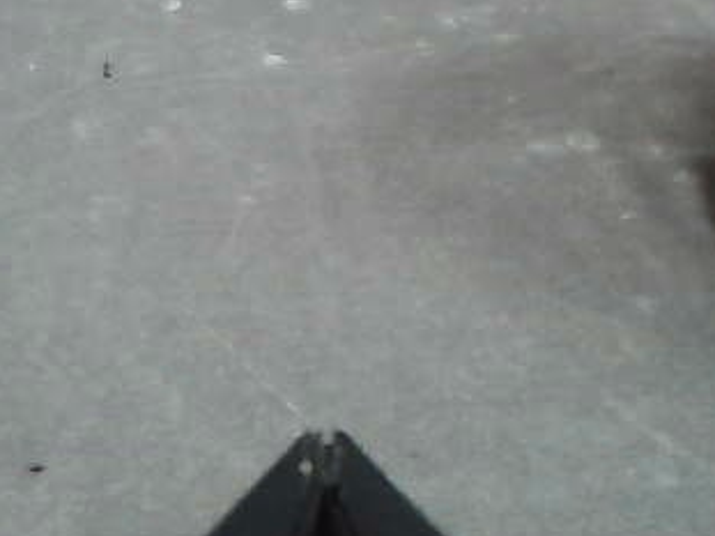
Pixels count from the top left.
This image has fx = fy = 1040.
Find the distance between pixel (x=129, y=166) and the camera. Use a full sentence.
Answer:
The distance from the camera to pixel (x=129, y=166) is 397 millimeters.
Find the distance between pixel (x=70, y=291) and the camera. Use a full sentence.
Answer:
The distance from the camera to pixel (x=70, y=291) is 332 millimeters.
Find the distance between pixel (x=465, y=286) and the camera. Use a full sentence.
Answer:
The distance from the camera to pixel (x=465, y=286) is 346 millimeters.
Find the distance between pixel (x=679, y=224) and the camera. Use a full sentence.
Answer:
The distance from the camera to pixel (x=679, y=224) is 387 millimeters.
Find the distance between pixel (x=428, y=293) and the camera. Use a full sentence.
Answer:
The distance from the camera to pixel (x=428, y=293) is 343 millimeters.
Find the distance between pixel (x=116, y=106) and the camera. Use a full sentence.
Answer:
The distance from the camera to pixel (x=116, y=106) is 439 millimeters.
